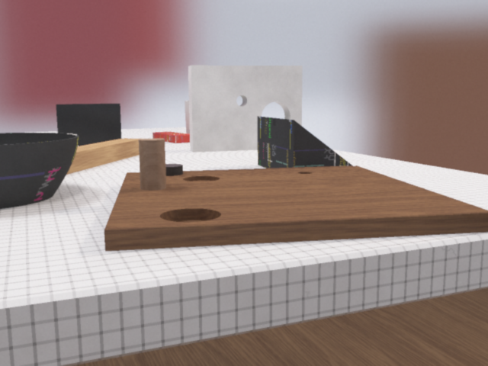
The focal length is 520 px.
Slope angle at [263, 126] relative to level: 90°
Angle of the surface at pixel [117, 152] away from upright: 0°
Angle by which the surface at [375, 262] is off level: 90°
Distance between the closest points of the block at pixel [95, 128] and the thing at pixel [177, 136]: 7.2cm
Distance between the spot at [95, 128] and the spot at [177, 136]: 12.6cm
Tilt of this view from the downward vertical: 81°
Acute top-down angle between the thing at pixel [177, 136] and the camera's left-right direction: 58°
